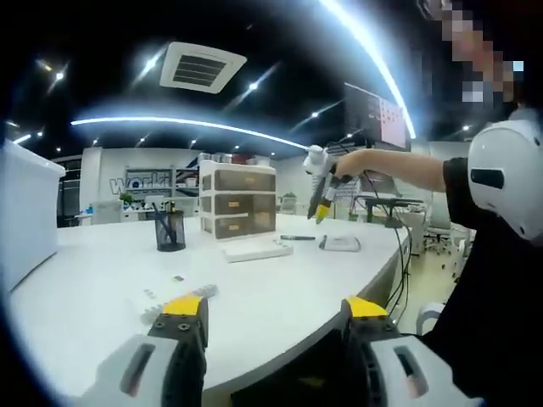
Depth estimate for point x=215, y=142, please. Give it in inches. Its depth is about 195.8in.
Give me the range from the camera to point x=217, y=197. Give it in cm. The camera is 48.2cm from point x=217, y=197.
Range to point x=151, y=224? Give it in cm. The camera is 80.1cm from point x=151, y=224.
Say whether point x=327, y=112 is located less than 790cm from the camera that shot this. yes
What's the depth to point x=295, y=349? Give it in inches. Approximately 4.9in.
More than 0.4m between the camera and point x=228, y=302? no
